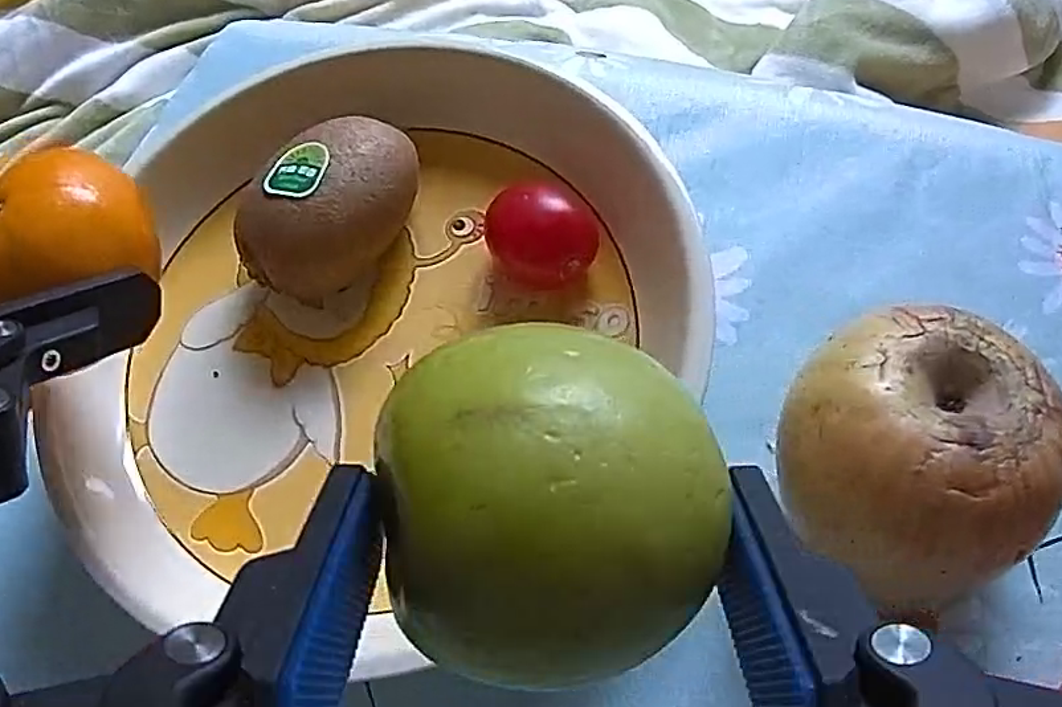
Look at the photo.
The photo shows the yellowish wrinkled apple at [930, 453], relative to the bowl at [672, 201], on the right.
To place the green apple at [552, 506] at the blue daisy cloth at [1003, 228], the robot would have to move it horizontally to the right in the image.
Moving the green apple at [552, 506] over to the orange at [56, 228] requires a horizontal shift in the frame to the left.
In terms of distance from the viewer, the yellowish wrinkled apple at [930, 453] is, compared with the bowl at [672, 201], closer.
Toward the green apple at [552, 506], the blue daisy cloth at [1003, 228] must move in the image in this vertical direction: down.
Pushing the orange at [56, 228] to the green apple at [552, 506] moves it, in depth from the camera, closer
